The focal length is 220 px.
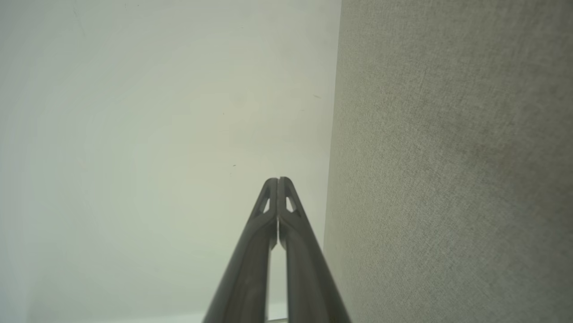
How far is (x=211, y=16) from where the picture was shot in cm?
42.2
